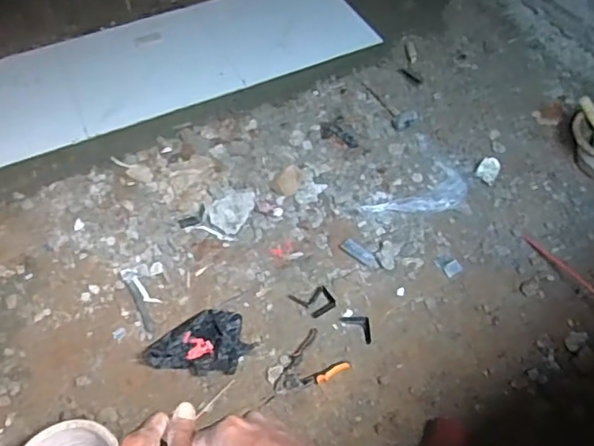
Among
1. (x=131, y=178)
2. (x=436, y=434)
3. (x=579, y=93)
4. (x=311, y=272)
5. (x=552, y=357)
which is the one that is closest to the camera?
(x=436, y=434)

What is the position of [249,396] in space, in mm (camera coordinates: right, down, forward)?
(-122, 443, 1412)

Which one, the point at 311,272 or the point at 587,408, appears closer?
the point at 587,408

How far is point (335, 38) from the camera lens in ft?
6.73

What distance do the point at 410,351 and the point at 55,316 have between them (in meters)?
0.98

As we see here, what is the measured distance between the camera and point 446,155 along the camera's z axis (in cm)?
186.7

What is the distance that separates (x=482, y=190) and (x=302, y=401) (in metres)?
0.88

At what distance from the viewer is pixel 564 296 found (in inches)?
61.01

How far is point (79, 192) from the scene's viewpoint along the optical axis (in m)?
1.78

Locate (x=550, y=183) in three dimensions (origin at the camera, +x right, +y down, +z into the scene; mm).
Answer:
(812, -125, 1774)

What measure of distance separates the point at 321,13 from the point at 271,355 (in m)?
1.37

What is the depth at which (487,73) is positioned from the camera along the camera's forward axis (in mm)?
2063

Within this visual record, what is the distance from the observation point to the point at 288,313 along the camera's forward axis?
1.55 meters

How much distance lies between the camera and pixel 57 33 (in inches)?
86.39

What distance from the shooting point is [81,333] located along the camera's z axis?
1497 mm

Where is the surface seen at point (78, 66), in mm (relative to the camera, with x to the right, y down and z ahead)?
(-821, -586, 2076)

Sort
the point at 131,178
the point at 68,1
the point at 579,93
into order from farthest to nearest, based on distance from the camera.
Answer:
the point at 68,1 → the point at 579,93 → the point at 131,178

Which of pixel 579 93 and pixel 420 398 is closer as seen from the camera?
pixel 420 398

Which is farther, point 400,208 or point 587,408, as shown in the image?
point 400,208

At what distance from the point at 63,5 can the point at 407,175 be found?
5.425ft

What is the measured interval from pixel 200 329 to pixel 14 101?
3.805 feet

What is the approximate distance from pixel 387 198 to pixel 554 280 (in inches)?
21.10

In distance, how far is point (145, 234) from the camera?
1.70 metres
